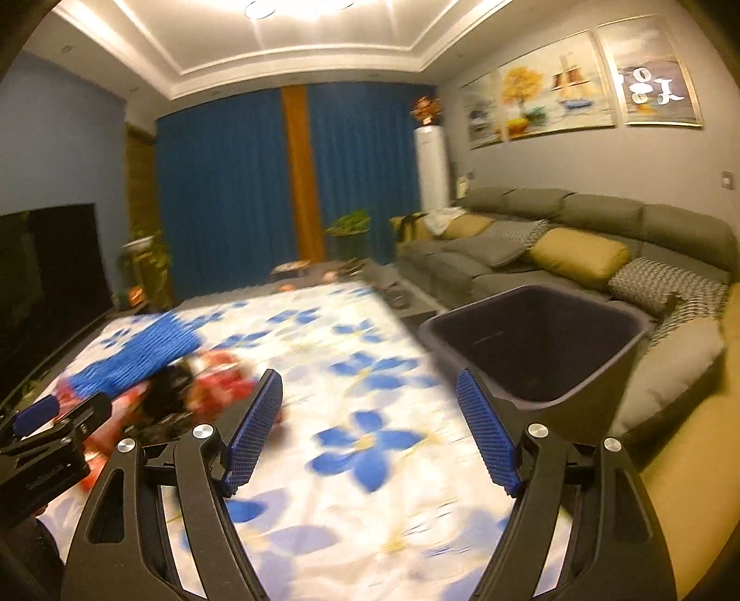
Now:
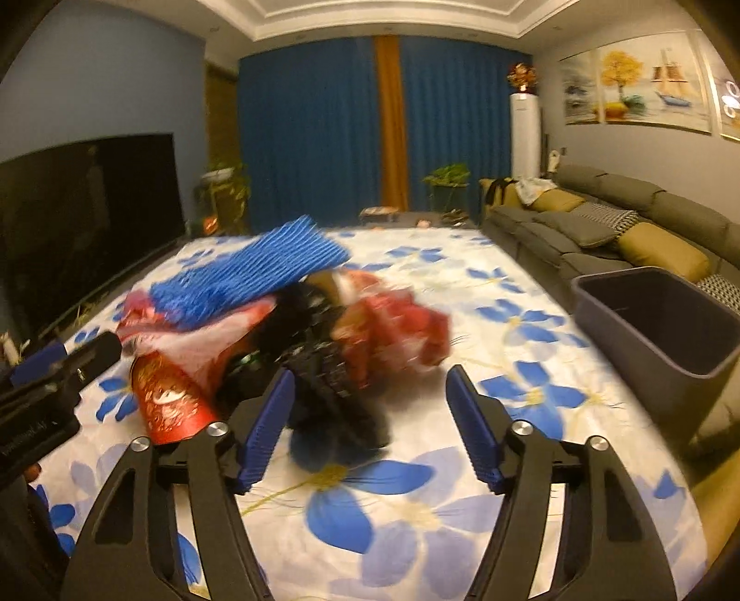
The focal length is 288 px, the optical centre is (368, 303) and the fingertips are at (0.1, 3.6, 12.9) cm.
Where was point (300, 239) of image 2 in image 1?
[168, 331]
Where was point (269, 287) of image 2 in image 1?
[143, 375]
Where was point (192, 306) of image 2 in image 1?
[96, 392]
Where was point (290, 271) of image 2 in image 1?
[157, 360]
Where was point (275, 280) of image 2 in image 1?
[148, 368]
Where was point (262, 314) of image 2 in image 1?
[136, 396]
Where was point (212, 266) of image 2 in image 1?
[111, 358]
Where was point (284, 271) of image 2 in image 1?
[154, 360]
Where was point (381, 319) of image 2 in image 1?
[213, 393]
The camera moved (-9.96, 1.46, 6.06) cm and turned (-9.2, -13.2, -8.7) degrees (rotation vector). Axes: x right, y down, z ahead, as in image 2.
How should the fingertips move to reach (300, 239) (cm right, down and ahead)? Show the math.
In image 1: (168, 331)
Lens distortion: too large to triangulate
Depth by eye ≈ 24.9 cm
Right of the camera ≈ -6.0 cm
Down from the camera ≈ -5.7 cm
Offset = (right, down, depth) - fingertips = (-6.0, -5.7, 24.9) - (0.1, 3.6, 12.9) = (-6.1, -9.3, 12.0) cm
Would the fingertips close on that exact spot? no
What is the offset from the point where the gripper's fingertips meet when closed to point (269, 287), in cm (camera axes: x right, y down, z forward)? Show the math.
In image 1: (143, 375)
Lens distortion: too large to triangulate
Depth by eye ≈ 20.6 cm
Right of the camera ≈ -7.4 cm
Down from the camera ≈ -1.1 cm
Offset = (right, down, depth) - fingertips = (-7.4, -1.1, 20.6) - (0.1, 3.6, 12.9) = (-7.5, -4.7, 7.7) cm
Would the fingertips close on that exact spot? no
